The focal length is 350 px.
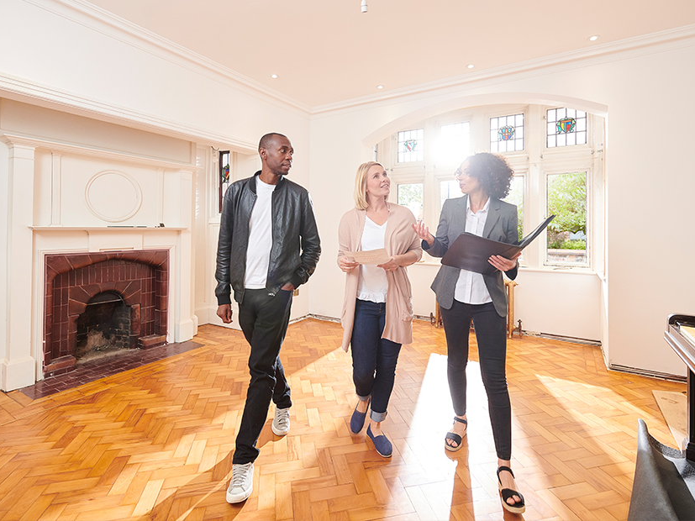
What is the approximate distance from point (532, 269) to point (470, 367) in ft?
7.25

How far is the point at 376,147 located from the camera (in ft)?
21.7

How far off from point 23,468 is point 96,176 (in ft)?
9.18

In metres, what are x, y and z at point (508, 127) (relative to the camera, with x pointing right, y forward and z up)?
(2.52, 5.59, 2.08)

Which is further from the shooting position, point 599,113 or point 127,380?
point 599,113

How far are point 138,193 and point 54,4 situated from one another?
1.80 metres

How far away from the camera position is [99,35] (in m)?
3.18

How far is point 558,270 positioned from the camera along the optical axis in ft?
16.2

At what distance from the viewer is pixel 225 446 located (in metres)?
2.22

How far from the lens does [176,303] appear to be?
4.50 metres

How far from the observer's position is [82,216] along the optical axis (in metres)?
3.61

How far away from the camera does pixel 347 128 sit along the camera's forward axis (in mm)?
5411

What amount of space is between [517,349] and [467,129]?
362 centimetres

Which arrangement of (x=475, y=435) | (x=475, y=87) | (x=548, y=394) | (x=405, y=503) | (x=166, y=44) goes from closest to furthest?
(x=405, y=503)
(x=475, y=435)
(x=548, y=394)
(x=166, y=44)
(x=475, y=87)

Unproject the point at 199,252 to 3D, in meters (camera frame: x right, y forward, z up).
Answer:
(-2.26, 5.36, 0.12)

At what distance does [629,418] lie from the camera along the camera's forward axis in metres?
2.62

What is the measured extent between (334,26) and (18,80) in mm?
2658

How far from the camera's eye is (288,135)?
5326mm

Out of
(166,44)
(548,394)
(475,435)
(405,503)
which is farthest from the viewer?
(166,44)

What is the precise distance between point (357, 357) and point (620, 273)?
10.4 feet

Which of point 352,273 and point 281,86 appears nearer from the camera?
point 352,273

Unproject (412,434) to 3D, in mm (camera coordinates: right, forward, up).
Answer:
(427, 2363, -1159)

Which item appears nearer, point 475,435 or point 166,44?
point 475,435
